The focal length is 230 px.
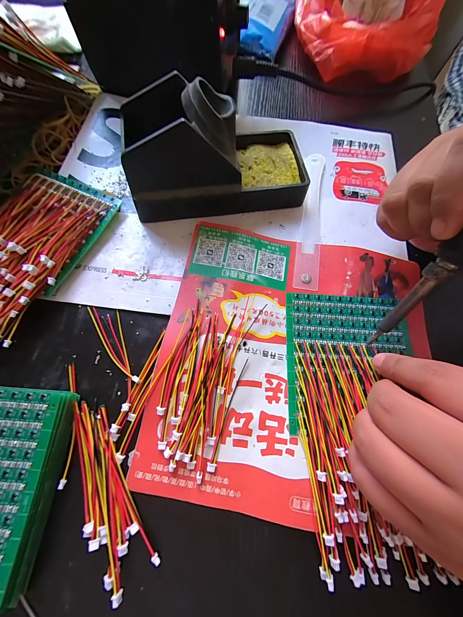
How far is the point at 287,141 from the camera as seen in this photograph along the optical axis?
21.9cm

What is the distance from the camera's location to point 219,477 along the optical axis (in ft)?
0.47

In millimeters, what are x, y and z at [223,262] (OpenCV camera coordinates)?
(-7, -38, 187)

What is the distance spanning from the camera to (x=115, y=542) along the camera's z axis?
0.417ft

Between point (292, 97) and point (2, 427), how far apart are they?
0.40 meters

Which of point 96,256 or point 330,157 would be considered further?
point 330,157

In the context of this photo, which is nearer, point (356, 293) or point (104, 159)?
point (356, 293)

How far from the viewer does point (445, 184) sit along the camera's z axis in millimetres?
110

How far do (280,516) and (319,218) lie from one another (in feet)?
0.74

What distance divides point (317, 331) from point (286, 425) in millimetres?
70

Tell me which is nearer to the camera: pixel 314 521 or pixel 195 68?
pixel 314 521

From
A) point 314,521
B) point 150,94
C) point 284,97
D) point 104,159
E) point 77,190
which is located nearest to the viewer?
point 314,521

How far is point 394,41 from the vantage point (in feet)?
0.84

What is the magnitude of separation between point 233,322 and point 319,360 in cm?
6.8

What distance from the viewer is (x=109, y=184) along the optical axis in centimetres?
21.5

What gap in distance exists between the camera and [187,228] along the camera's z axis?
203 millimetres

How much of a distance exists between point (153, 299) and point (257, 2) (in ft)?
1.33

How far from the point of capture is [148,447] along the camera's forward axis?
5.74 inches

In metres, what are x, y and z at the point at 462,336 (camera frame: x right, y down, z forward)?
(0.237, 0.029, 0.233)

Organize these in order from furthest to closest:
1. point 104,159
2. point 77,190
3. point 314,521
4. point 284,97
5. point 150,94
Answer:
point 284,97, point 104,159, point 77,190, point 150,94, point 314,521

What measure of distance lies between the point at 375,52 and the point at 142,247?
349 millimetres

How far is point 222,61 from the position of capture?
224 millimetres

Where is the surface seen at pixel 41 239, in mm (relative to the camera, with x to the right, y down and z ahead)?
(-148, -54, 178)
